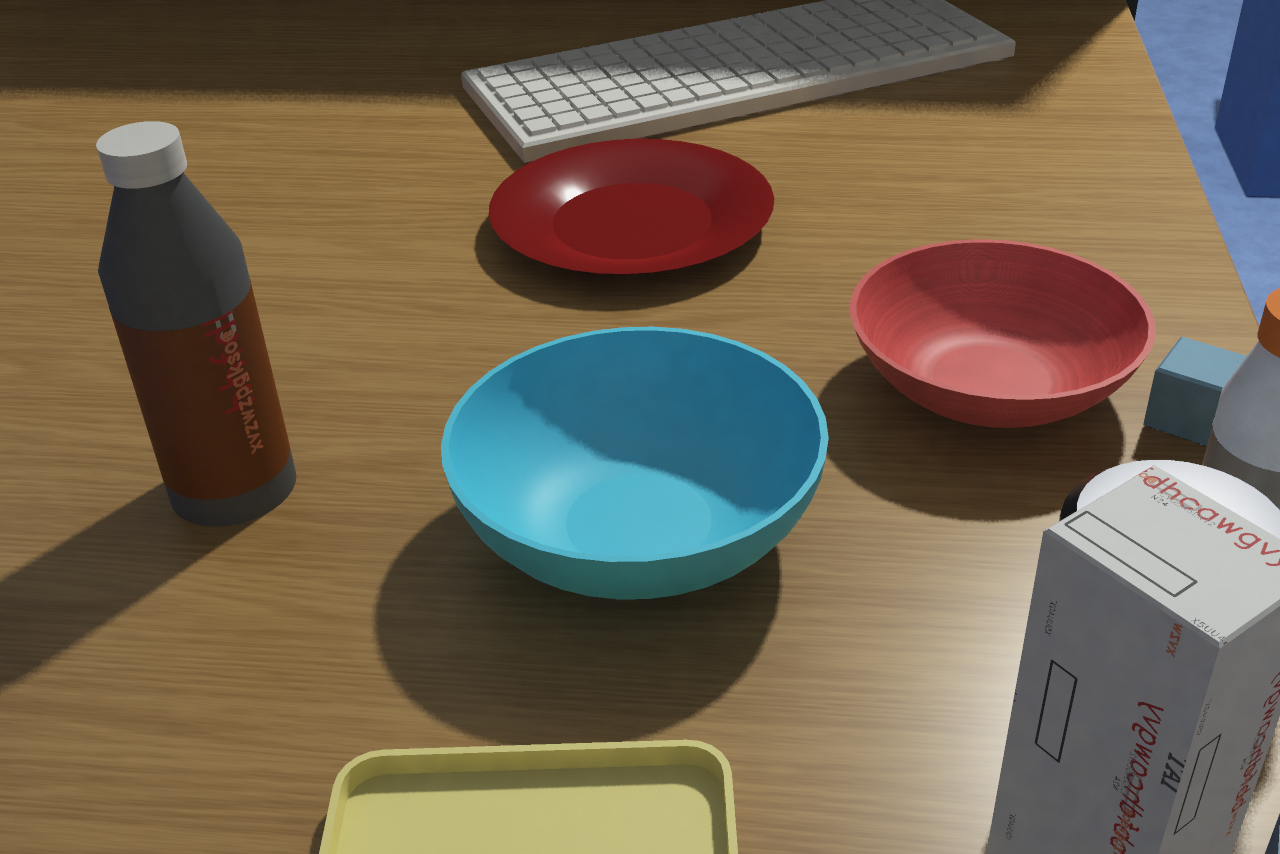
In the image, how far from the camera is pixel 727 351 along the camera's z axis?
23.94 inches

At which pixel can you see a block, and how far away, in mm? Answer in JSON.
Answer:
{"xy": [1189, 389], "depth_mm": 606}

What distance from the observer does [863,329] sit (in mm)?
647

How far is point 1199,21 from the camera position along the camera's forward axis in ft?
11.021

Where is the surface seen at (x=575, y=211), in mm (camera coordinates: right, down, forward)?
(-37, -124, 805)

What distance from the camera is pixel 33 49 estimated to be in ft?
3.455

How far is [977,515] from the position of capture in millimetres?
586

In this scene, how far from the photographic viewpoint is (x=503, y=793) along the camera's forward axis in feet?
1.561

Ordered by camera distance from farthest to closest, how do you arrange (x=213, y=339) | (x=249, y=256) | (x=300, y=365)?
(x=249, y=256) > (x=300, y=365) > (x=213, y=339)

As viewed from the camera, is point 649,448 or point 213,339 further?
point 649,448

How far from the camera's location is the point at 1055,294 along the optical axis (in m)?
0.679

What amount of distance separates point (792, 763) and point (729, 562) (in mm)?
75

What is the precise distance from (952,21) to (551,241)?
1.268 feet

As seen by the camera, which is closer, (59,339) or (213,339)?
(213,339)

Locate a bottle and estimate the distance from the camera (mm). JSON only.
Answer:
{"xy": [190, 334], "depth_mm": 542}

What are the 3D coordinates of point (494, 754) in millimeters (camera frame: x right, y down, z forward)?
(-50, 112, 479)

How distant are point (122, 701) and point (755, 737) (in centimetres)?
23.5

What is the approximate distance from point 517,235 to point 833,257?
173 mm

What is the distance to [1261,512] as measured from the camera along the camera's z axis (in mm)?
397
